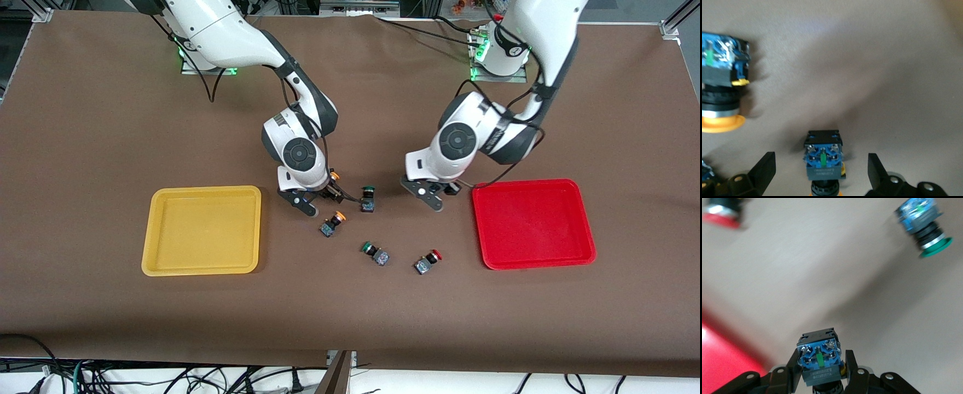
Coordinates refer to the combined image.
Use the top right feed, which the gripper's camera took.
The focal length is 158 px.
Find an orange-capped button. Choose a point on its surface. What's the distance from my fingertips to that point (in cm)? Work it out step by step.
Where the fingertips would meet: pixel (823, 155), depth ≈ 16.4 cm
Orange-capped button: pixel (823, 159), depth ≈ 14.3 cm
Ahead = object depth - fingertip depth = 14.3 - 16.4 = -2.1 cm
Right of the fingertips ≈ 0.2 cm
Down from the fingertips ≈ -0.4 cm
Straight-line distance = sqrt(ahead^2 + right^2 + down^2) = sqrt((-2.1)^2 + 0.2^2 + (-0.4)^2) = 2.1 cm
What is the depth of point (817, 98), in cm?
15.8
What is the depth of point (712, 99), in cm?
12.4
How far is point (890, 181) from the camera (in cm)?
10.3
